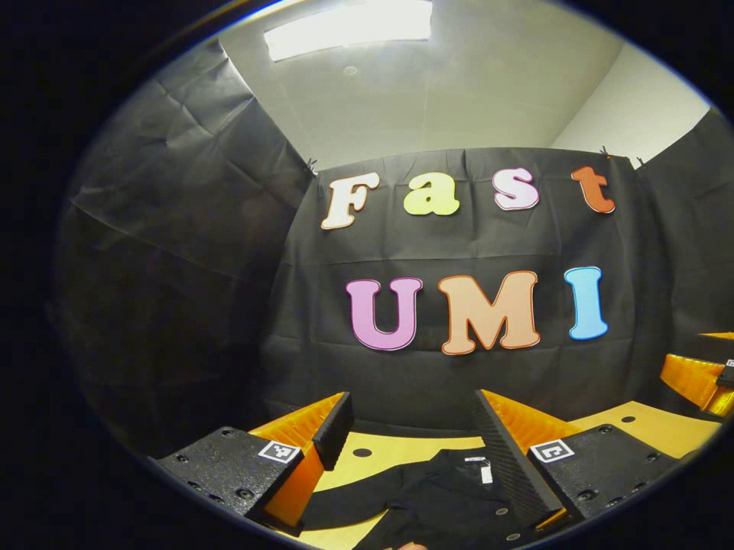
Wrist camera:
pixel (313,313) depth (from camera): 0.970 meters
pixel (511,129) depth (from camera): 1.449 meters
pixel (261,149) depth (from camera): 0.764 meters
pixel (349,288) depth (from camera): 0.931 meters
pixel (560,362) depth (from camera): 0.545 meters
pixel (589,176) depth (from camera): 0.594 meters
